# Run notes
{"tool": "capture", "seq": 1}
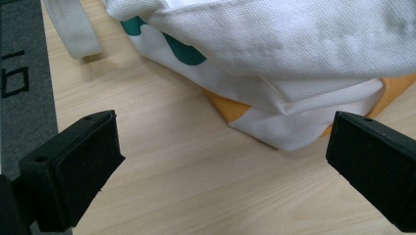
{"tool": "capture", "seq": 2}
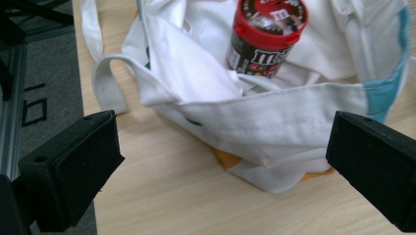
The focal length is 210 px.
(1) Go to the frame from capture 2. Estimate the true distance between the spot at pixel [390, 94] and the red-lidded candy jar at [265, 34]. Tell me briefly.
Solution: 10.2 cm
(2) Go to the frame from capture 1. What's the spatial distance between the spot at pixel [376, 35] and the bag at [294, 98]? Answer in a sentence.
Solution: The distance is about 4.5 cm.
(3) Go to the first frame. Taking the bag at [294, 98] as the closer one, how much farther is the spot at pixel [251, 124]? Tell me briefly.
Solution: By about 3.8 cm.
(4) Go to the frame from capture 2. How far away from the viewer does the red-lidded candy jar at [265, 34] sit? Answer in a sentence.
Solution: It's about 17.9 cm away.
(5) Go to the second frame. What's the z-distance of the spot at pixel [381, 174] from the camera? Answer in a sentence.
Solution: It's about 6.9 cm away.
